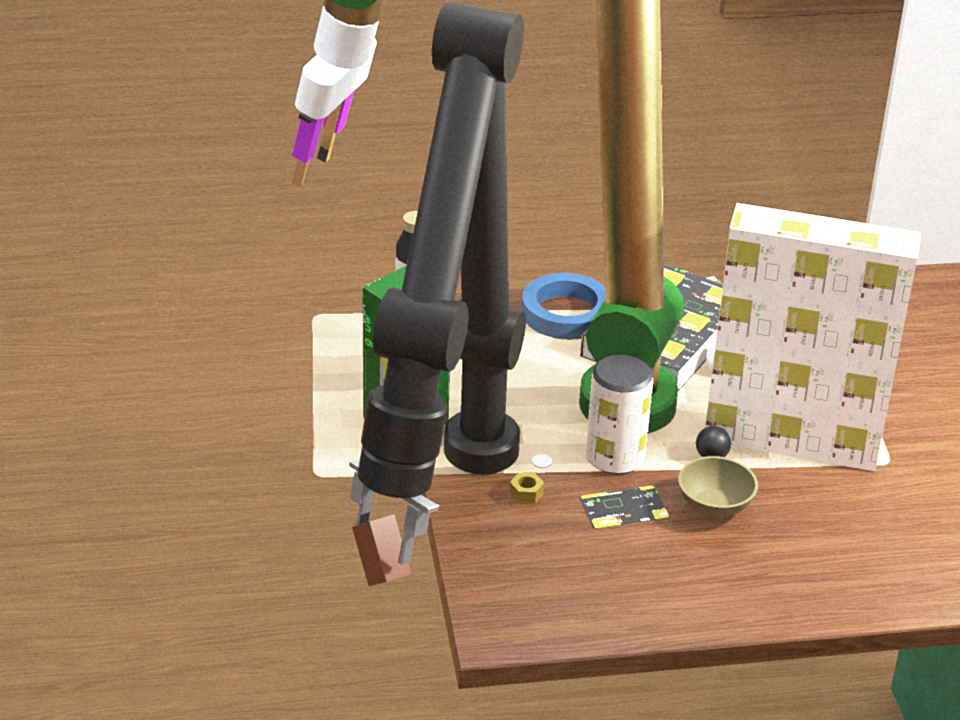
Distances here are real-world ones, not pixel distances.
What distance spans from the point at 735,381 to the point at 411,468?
0.512 meters

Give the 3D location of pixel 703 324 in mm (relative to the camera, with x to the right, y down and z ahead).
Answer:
(269, -43, 2371)

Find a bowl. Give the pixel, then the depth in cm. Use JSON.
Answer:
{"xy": [717, 486], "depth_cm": 217.2}

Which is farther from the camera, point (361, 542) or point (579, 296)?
point (579, 296)

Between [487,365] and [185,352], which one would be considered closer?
[487,365]

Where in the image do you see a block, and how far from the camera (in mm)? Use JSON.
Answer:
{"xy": [380, 550], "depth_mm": 1865}

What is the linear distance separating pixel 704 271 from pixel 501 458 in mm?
1877

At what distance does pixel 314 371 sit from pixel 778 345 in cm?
55.3

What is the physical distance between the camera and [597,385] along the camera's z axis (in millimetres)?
2133

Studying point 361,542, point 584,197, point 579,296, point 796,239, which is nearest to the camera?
point 361,542

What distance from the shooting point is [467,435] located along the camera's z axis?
2175 millimetres

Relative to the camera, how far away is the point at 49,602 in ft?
10.327

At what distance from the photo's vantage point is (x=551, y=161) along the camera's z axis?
169.58 inches

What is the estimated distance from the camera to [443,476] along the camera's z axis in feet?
7.153

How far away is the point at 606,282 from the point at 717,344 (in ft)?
0.459

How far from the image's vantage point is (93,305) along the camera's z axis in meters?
3.813

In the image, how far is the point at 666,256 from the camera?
13.178ft

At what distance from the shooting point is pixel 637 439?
216.6 cm

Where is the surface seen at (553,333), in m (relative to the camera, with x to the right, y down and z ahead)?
(0.089, -0.032, 2.392)
